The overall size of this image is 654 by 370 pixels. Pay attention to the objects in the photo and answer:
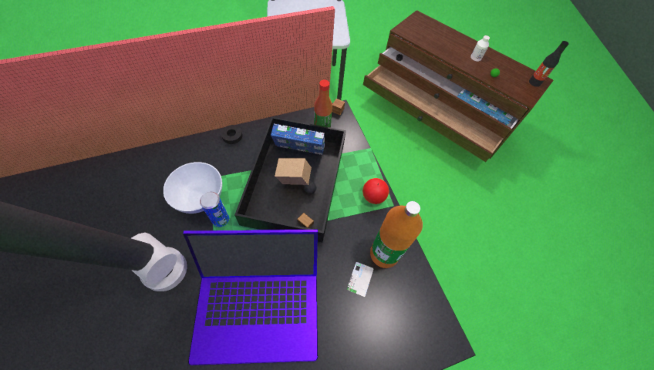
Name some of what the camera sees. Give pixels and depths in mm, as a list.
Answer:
- bottle (323,105): 1053 mm
- box (298,139): 1051 mm
- block (305,220): 989 mm

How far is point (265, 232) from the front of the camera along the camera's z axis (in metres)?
0.785

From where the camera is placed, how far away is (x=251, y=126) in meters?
1.196

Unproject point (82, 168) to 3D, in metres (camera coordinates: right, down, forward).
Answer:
(-0.803, -0.055, 1.077)

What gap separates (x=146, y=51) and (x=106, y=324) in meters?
0.831

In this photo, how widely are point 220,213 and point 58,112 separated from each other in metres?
0.760

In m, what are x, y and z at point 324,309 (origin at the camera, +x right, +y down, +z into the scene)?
(-0.007, 0.339, 0.890)

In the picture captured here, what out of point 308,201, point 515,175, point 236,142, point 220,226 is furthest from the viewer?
point 515,175

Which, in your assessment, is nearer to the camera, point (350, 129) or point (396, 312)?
point (396, 312)

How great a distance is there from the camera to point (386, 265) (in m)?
0.934

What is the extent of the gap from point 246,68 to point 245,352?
0.980 meters

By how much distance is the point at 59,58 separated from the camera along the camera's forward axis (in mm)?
1005

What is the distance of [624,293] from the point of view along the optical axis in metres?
1.575

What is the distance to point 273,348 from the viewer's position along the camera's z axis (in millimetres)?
827

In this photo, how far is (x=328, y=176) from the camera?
109.8 cm

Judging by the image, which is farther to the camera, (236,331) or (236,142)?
(236,142)

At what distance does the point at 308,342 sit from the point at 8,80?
1193mm

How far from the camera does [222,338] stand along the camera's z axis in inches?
32.76
